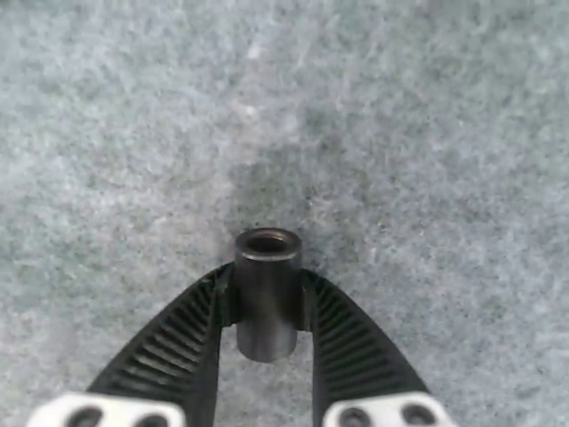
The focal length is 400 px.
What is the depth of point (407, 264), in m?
0.124
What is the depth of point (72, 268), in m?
0.121
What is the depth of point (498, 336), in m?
0.131
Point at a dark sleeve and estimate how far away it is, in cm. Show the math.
Location: (268, 311)
Opposite edges: (268, 228), (268, 362)
Apparent span = 362 − 228 = 134 px
Physical span ≈ 3.8 cm
Distance from the camera = focal length × physical span / apparent span = 400 × 3.8 / 134 = 11.3 cm
